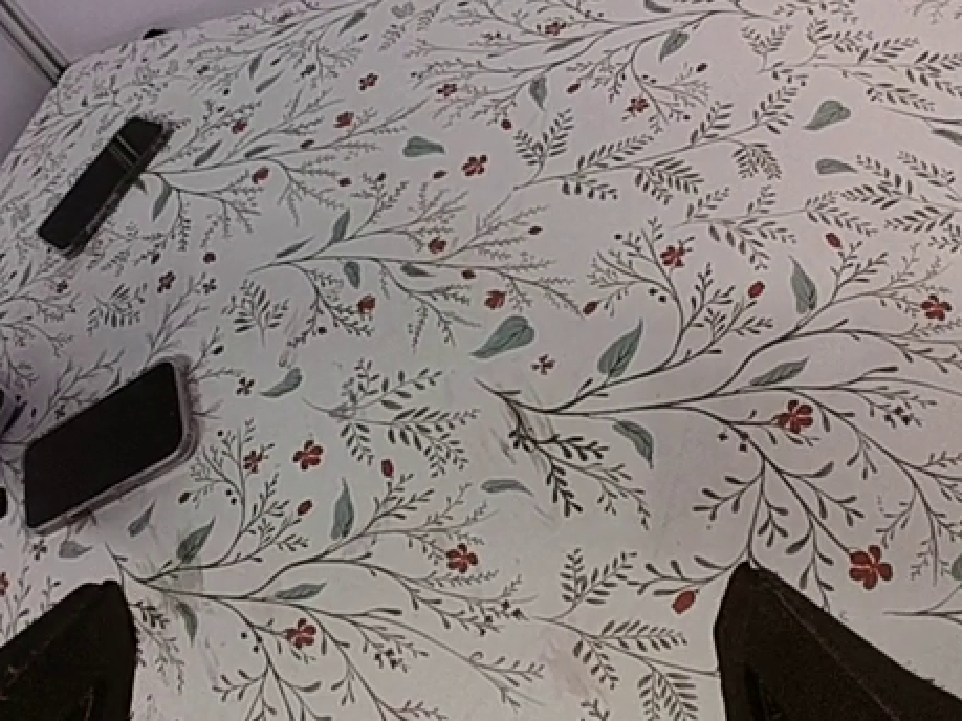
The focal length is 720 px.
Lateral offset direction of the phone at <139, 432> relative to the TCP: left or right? Left
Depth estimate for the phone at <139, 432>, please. 40.9 cm
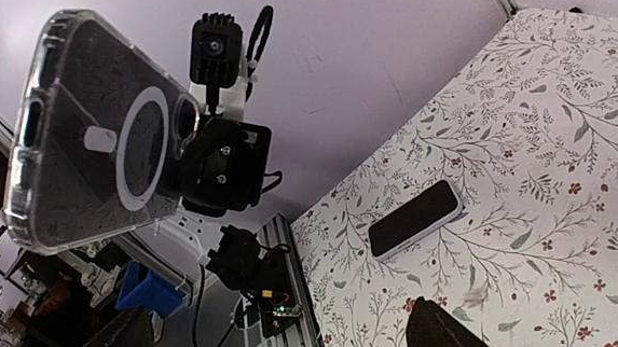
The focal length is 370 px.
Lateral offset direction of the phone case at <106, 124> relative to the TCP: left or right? Left
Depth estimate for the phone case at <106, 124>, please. 11.4 cm
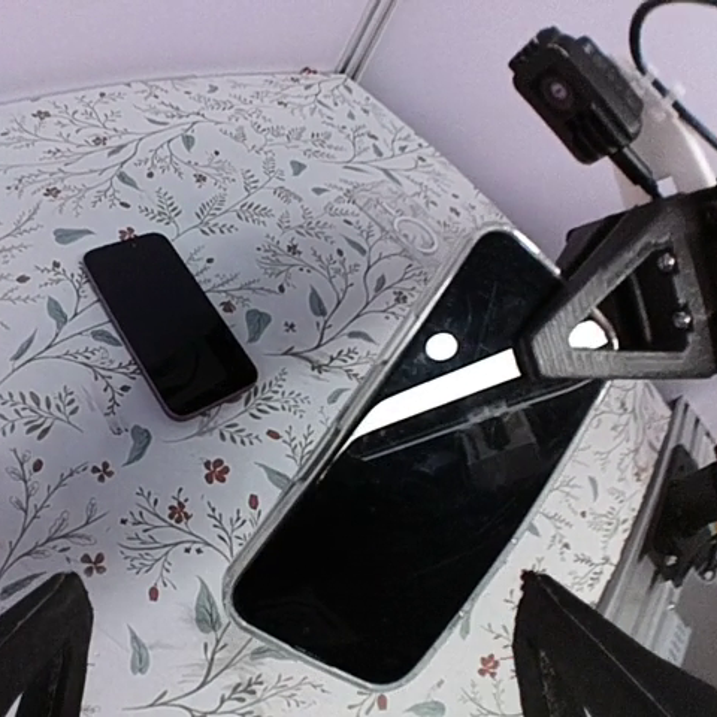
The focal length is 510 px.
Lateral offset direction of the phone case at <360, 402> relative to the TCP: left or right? Right
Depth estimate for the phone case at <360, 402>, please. 14.2 cm
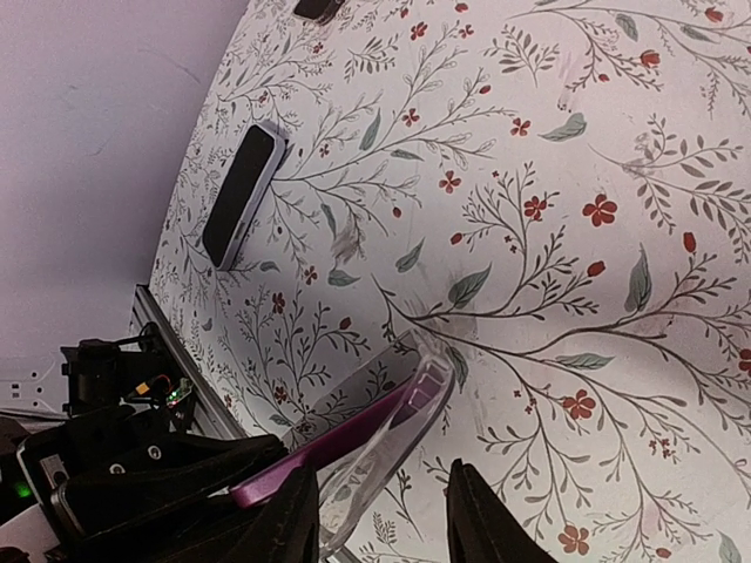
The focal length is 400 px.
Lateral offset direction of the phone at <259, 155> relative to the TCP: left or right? Left
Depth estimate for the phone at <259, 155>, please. 36.1 cm
